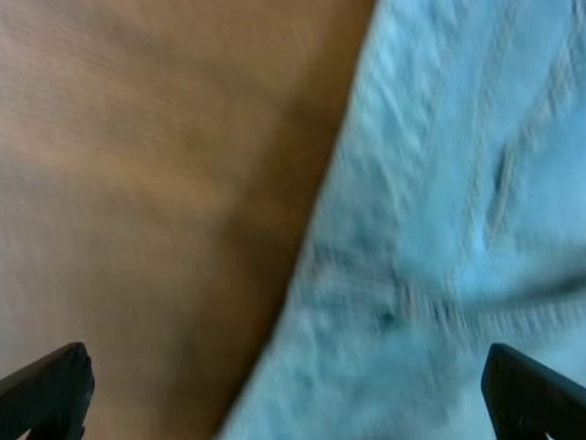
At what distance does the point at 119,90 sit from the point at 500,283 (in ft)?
0.736

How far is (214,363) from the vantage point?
18.0cm

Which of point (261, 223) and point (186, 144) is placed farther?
point (261, 223)

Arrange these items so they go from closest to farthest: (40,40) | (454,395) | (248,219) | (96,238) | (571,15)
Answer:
(40,40), (96,238), (248,219), (571,15), (454,395)

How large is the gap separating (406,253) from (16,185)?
167 millimetres

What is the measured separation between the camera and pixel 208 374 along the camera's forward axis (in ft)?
0.593

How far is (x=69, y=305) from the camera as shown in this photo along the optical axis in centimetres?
14.9

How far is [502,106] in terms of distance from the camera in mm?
205

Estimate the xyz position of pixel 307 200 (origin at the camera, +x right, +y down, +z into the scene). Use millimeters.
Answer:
(6, -8, 176)

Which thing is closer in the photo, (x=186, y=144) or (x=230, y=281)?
(x=186, y=144)

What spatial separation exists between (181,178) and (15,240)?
0.060 m

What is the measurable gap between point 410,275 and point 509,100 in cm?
10.2

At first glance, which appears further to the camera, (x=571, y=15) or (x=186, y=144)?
(x=571, y=15)

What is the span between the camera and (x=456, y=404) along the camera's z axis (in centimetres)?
24.1

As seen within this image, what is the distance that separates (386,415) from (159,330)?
0.139 m

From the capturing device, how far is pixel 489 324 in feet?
0.781

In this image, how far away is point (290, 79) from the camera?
0.159 meters

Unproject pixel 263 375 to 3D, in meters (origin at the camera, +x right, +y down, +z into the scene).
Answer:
(-0.014, 0.073, 0.190)

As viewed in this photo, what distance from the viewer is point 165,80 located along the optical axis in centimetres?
14.1

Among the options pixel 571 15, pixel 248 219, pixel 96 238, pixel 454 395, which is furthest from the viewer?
pixel 454 395

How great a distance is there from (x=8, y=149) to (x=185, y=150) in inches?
2.21

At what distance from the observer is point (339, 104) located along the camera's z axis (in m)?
0.170

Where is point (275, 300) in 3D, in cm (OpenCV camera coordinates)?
(-0.8, 3.6, 18.4)
